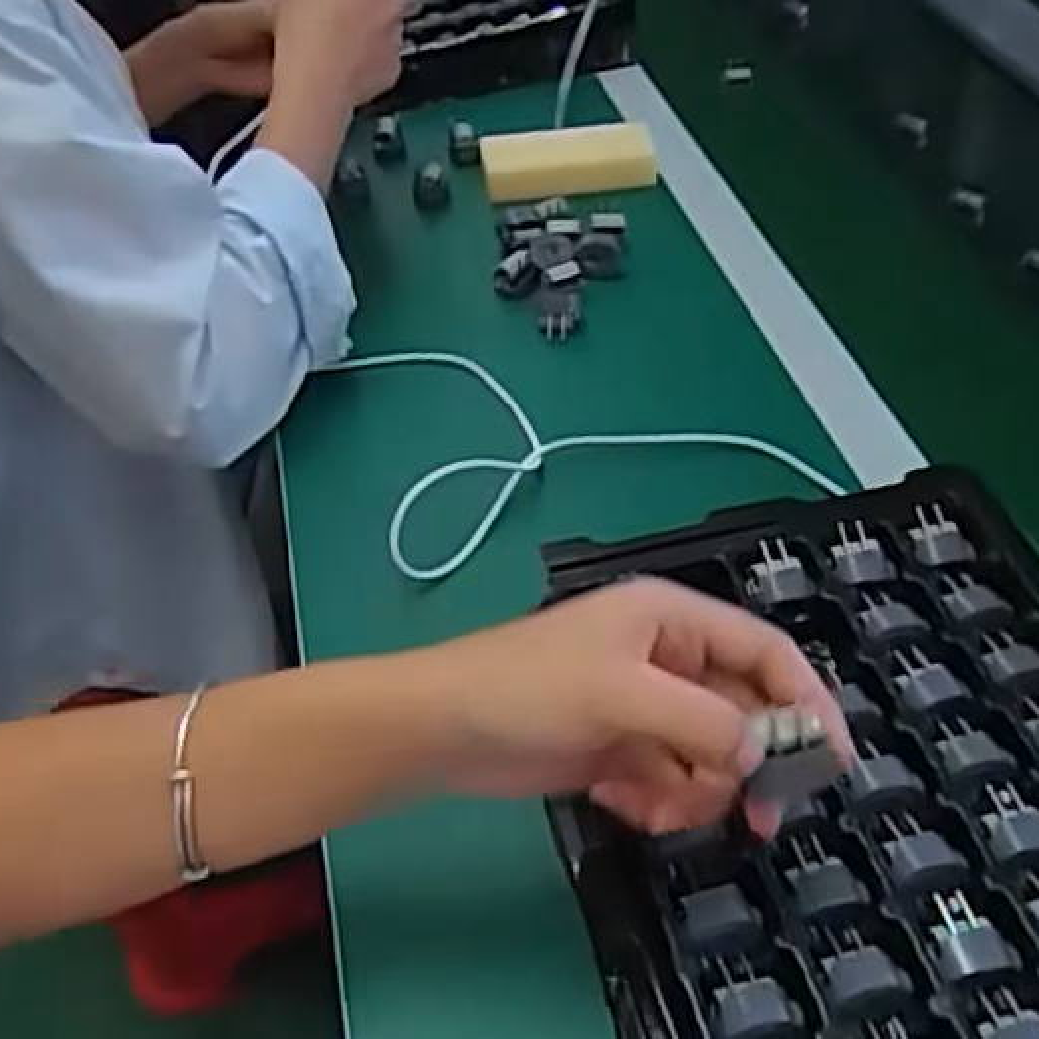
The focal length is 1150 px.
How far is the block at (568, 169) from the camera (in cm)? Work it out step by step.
Endpoints: (483, 172), (656, 153)
True span ≈ 12.3 cm
Span in the image = √((656 − 483)² + (172 − 153)²) = 174 px
Depth = focal length × true span ÷ span in the image = 1150 × 12.3 ÷ 174 = 81.3 cm
